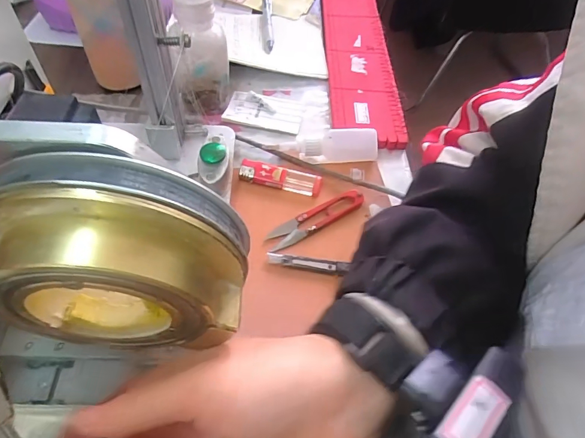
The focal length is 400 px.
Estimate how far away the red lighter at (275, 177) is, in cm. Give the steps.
Edge pixels: (239, 168), (320, 188)
Actual size ≈ 8.4 cm
Size in the image = √((320 − 239)² + (188 − 168)²) = 83 px
Distance from the camera = focal length × actual size / size in the image = 400 × 8.4 / 83 = 40.5 cm
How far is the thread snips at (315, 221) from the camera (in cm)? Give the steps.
Edge pixels: (268, 250), (363, 197)
Actual size ≈ 10.3 cm
Size in the image = √((363 − 268)² + (250 − 197)²) = 109 px
Distance from the camera = focal length × actual size / size in the image = 400 × 10.3 / 109 = 37.8 cm
